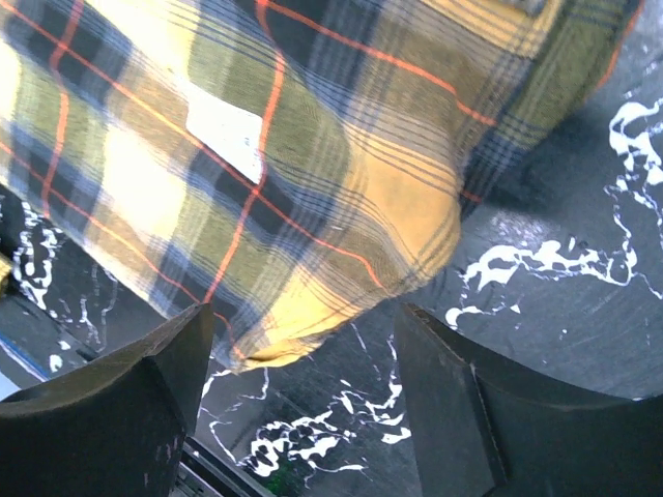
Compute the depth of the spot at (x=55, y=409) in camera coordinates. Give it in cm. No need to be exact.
Around 6 centimetres
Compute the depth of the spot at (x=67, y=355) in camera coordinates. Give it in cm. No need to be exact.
Around 39 centimetres
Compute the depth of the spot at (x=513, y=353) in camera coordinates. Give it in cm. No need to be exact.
Around 22 centimetres
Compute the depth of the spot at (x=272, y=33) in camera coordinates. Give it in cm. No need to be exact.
Around 15 centimetres
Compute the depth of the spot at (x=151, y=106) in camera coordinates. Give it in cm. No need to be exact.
Around 23 centimetres
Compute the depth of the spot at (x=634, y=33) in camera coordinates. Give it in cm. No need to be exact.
Around 15 centimetres
